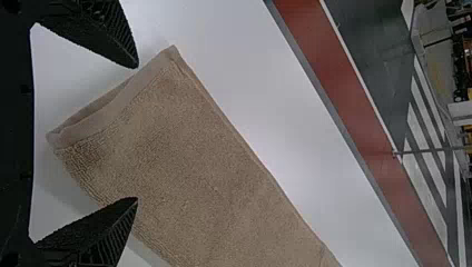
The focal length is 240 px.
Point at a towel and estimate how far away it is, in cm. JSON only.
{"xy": [151, 146], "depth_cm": 24.9}
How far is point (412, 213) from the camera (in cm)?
313.0
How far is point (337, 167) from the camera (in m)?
0.497
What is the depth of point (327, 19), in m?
2.567
